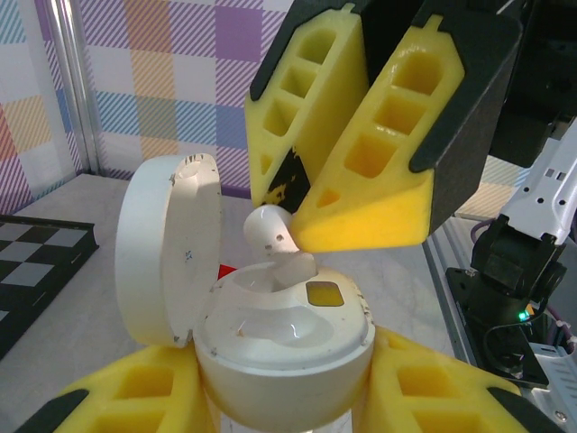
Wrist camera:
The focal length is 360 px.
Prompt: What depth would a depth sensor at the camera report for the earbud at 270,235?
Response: Somewhere near 3.7 inches.

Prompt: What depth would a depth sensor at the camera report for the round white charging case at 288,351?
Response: Somewhere near 2.4 inches.

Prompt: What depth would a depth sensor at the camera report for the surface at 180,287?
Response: Somewhere near 2.8 inches.

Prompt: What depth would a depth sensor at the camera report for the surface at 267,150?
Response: Somewhere near 4.1 inches.

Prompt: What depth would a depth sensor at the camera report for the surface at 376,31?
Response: Somewhere near 4.1 inches.

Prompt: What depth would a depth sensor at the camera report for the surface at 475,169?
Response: Somewhere near 3.9 inches.

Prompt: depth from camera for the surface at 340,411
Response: Roughly 2.7 inches.

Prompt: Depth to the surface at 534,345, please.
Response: 17.6 inches.

